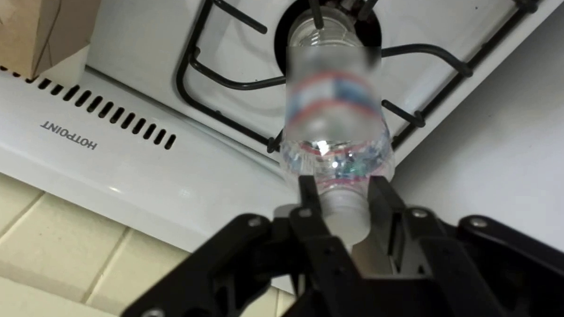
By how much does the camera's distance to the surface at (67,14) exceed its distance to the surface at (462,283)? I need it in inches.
5
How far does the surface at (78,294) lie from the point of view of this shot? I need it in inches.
11
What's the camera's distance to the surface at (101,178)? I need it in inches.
12
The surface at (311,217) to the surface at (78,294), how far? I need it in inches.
10
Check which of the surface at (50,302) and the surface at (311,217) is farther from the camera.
surface at (50,302)
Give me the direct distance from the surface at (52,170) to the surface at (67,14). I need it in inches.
5
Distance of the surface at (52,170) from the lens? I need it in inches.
11
